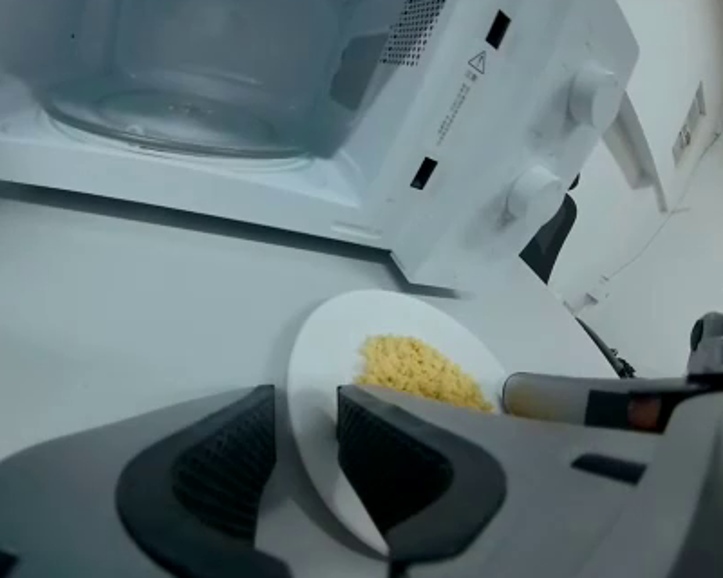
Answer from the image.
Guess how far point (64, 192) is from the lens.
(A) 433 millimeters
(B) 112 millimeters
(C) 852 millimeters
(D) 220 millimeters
(B) 112 millimeters

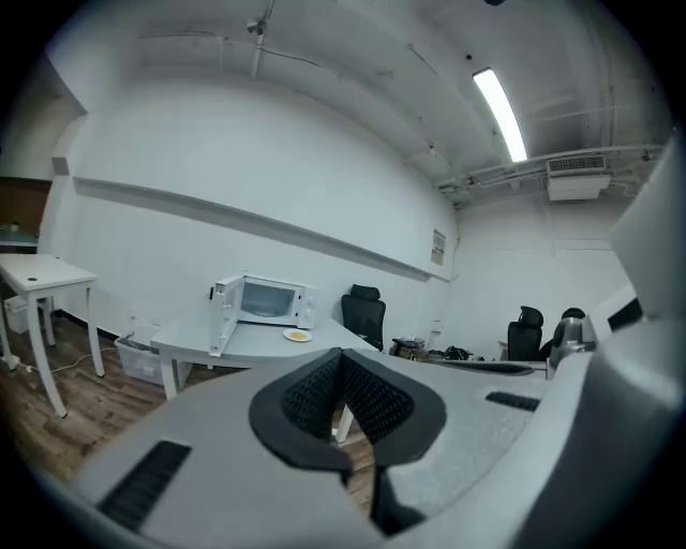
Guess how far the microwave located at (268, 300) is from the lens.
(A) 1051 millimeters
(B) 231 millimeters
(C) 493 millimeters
(A) 1051 millimeters

